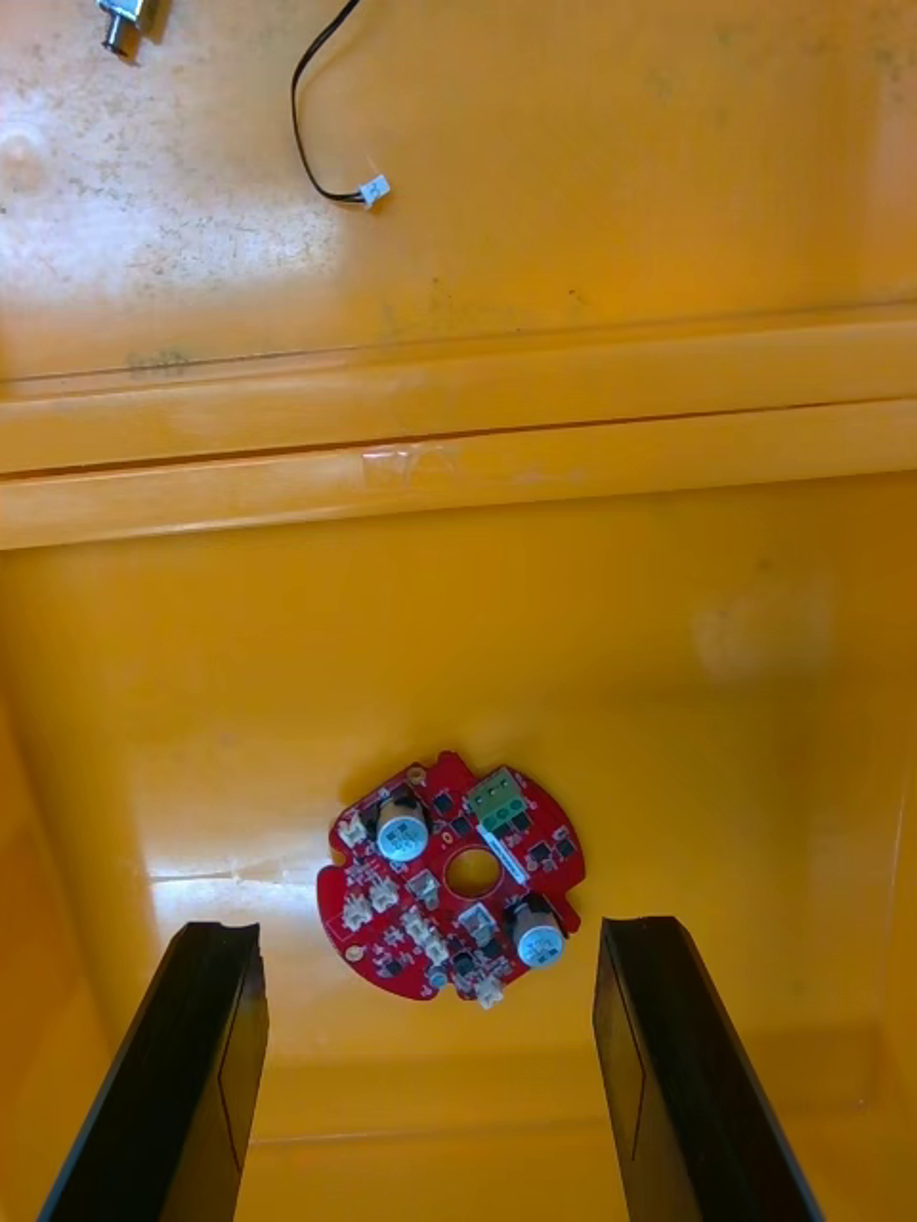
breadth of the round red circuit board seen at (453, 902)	91 mm
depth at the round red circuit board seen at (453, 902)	256 mm
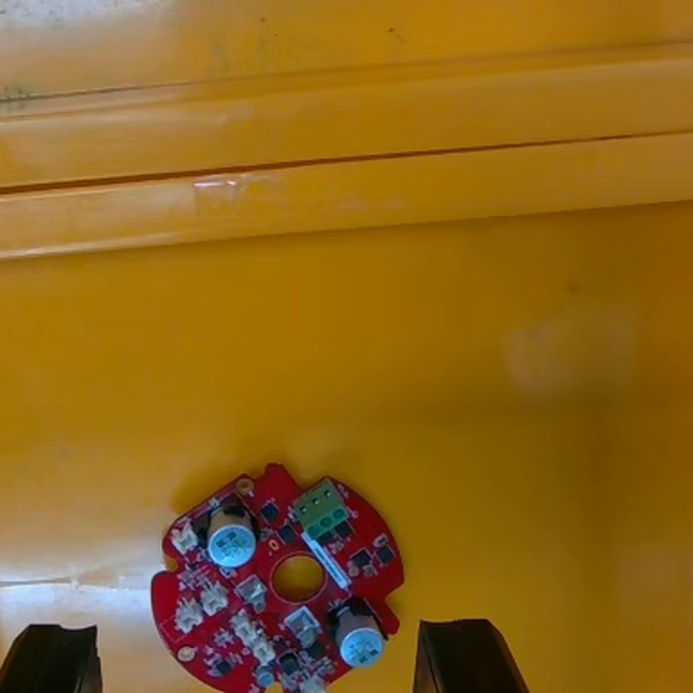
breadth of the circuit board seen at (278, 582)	91 mm
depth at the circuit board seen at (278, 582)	258 mm
